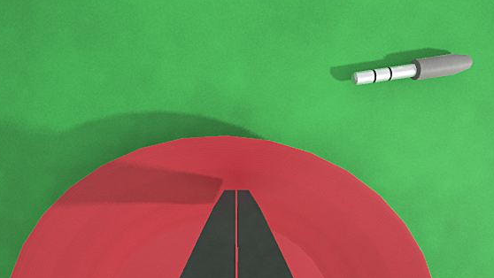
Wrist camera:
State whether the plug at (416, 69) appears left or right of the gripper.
Right.
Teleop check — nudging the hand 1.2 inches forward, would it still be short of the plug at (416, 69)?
No.
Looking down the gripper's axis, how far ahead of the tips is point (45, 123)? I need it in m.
0.020 meters.
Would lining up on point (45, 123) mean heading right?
No.
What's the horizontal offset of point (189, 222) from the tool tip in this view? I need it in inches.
1.0 inches to the left.
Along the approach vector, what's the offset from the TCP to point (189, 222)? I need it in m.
0.012 meters.
